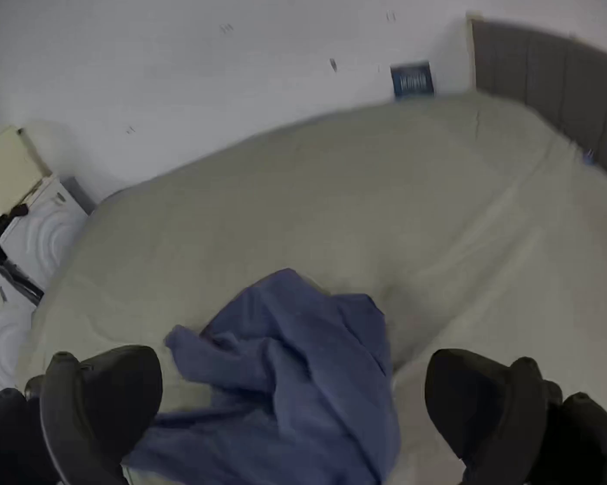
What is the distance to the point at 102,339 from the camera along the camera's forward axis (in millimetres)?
410

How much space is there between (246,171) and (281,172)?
0.129 meters

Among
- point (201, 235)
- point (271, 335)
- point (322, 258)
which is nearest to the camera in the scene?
point (271, 335)

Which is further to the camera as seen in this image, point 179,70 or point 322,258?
point 179,70

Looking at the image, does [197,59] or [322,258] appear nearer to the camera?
[322,258]

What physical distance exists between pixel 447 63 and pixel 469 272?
959 mm

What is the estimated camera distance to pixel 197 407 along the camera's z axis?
11.11 inches

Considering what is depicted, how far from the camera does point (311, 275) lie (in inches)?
15.02

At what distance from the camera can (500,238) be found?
30.1cm

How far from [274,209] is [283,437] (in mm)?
426

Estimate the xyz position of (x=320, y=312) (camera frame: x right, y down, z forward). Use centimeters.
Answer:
(1.9, 7.9, 26.7)

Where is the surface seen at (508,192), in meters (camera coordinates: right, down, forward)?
(0.372, -0.085, 0.338)

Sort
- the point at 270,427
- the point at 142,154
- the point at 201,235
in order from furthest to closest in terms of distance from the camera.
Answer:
the point at 142,154 → the point at 201,235 → the point at 270,427

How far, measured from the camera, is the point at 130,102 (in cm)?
81.7

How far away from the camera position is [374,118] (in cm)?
70.1

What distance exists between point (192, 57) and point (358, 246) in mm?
961

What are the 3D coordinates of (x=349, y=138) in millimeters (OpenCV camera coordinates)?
(131, -293, 649)

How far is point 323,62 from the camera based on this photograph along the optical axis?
0.771 metres

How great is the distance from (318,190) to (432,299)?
328mm

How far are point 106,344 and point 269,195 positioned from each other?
0.517m

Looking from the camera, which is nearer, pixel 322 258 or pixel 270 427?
pixel 270 427

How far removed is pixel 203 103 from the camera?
86.7 centimetres

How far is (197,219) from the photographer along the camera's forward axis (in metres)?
0.597
